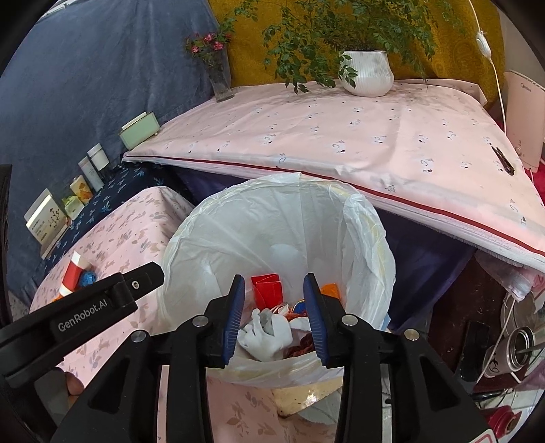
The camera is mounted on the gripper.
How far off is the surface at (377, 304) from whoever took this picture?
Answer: 0.134 m
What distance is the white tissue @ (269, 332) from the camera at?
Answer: 0.285 m
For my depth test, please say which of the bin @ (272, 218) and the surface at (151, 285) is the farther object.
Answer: The bin @ (272, 218)
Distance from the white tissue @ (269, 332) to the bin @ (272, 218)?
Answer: 0.175 m
